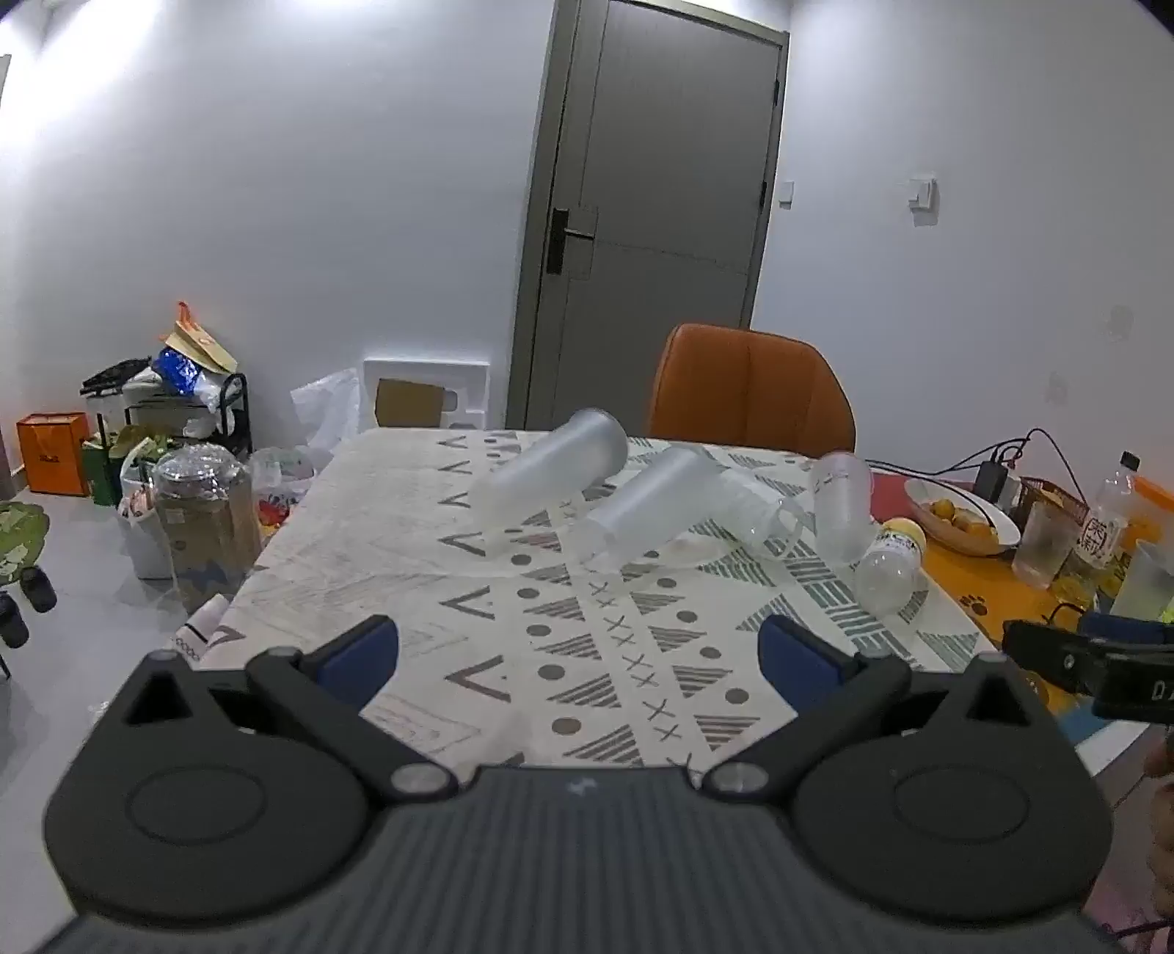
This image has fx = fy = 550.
**In this image, would the frosted cup at 585,452 be right or left of the bottle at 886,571?**
Left.

**With the gripper fingers opening to 2 inches, is the translucent plastic cup at 670,494 too wide to fit between them?**
Yes.

**Keeping the bottle where it is, which way must the translucent plastic cup at 670,494 be moved to reach it, right or left?**
Right.

**Can you tell me if the frosted cup at 585,452 is narrow enough for a gripper that opens to 1 inch?**
No.

